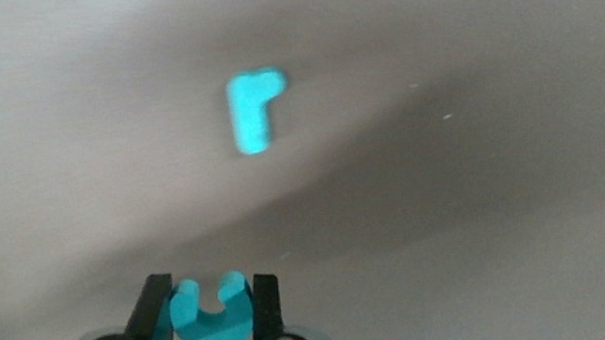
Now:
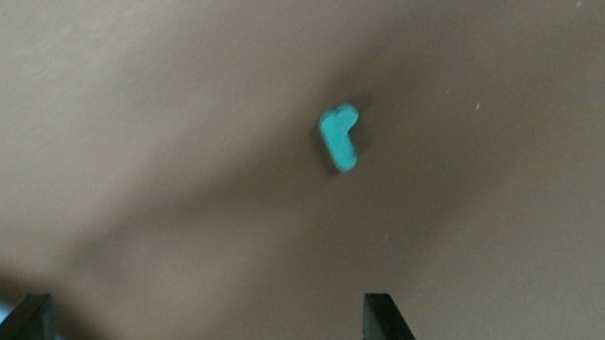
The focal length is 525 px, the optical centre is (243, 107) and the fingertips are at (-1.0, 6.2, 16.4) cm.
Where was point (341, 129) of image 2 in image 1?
[256, 99]
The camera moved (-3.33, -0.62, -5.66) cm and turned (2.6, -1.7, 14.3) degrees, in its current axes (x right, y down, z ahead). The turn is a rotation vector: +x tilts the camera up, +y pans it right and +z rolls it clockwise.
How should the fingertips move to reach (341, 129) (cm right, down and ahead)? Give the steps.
Match in image 1: (256, 99)
Lens distortion: small
With the camera's turn undone = (256, 99) rotated by (-2.6, 1.7, -14.3) degrees = (272, 118)
Disparity in x = 272 − 341 = -69 px
Pixels from centre = 272 − 243 = 29 px
Depth = (focal length × move right − pixels from centre × move ahead) / disparity = (525 × (-3.33) − 29 × (-5.66)) / (-69) = (-1748.25 − (-164.14)) / (-69) = -1584.11 / (-69) = 23.0 cm
Right of the camera = (x − centre x) × depth / focal length = (341 − 243) × 23.0 / 525 = 4.3 cm
Down from the camera = (y − centre y) × depth / focal length = (129 − 107) × 23.0 / 525 = 1.0 cm
From the fingertips = (right, down, depth) − fingertips = (4.3, 1.0, 23.0) − (-1.0, 6.2, 16.4) = (5.3, -5.2, 6.6) cm
Would the fingertips close on that exact spot? no
